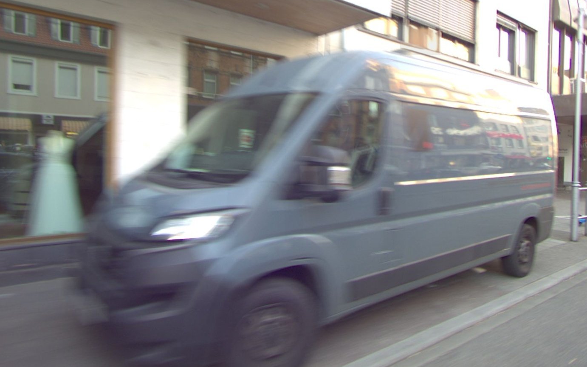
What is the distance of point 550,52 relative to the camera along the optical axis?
608 inches

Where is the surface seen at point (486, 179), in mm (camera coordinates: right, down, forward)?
(2101, -43, 4542)

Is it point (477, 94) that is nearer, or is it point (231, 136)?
point (231, 136)

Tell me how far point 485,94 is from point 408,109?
4.69ft

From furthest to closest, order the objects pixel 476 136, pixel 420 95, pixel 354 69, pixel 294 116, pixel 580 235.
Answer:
pixel 580 235, pixel 476 136, pixel 420 95, pixel 354 69, pixel 294 116

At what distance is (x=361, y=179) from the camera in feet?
10.9

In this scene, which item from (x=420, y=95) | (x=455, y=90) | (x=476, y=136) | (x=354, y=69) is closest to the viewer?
(x=354, y=69)

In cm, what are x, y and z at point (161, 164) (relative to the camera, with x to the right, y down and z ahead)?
(-123, -17, 394)

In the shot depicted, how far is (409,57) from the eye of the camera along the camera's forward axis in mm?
3722

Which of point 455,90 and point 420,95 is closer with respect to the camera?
point 420,95

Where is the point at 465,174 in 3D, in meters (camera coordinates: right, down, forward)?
(1.74, -0.09, 4.23)

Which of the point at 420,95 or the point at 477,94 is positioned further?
the point at 477,94

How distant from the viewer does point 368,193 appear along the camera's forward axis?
3.29m

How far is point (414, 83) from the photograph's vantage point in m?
3.69

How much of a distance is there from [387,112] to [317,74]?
66 centimetres

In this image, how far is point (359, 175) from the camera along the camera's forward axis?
326cm

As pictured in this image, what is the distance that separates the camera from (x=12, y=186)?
22898mm

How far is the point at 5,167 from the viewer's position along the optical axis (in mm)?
22673

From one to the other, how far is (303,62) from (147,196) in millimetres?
1796

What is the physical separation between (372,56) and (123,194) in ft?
7.31

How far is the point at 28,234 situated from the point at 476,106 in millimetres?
5621

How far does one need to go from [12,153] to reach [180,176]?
23978 mm

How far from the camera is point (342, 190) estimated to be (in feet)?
10.3
